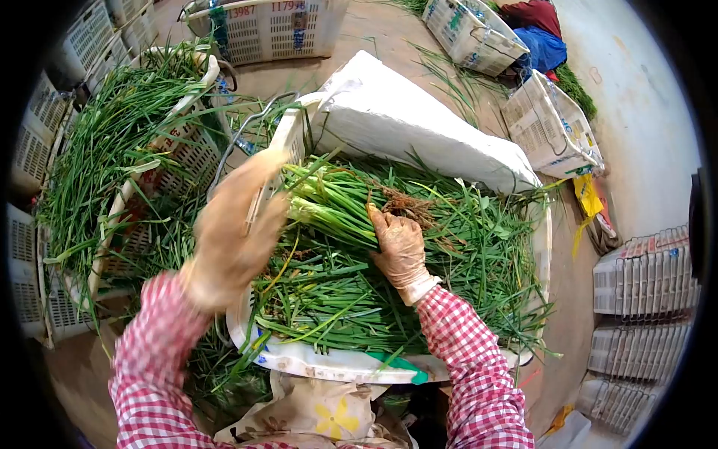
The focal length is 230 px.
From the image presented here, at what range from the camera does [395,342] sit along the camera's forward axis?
1.361ft

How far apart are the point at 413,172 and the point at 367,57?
293 millimetres

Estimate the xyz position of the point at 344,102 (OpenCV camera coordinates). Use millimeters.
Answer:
(-22, -221, 369)

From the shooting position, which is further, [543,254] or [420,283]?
[543,254]

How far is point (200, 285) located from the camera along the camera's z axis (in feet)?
0.55

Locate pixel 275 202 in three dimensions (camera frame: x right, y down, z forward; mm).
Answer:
(-70, -21, 189)

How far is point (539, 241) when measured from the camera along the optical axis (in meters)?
0.47

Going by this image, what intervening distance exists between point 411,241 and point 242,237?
0.846 ft

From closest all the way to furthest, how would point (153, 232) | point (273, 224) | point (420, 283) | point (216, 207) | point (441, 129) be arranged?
point (216, 207) < point (273, 224) < point (420, 283) < point (441, 129) < point (153, 232)

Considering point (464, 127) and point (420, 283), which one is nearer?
point (420, 283)

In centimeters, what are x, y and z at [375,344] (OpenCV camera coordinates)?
(3.6, 23.0, 40.4)

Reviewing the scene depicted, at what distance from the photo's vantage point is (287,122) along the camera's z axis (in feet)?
1.12

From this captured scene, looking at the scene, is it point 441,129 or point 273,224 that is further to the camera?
point 441,129

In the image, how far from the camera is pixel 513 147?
1.544 ft

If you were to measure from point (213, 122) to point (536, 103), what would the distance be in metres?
1.31

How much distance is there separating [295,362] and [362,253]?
21.9cm

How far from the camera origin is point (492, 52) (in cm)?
84.0

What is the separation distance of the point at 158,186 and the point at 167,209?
87 mm

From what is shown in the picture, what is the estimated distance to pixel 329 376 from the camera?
0.948ft

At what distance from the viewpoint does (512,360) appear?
36.1 cm

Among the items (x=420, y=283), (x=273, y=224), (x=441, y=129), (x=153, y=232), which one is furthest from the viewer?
(x=153, y=232)

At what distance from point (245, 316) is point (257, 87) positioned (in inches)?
32.81

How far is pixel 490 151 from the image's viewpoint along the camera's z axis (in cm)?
43.4
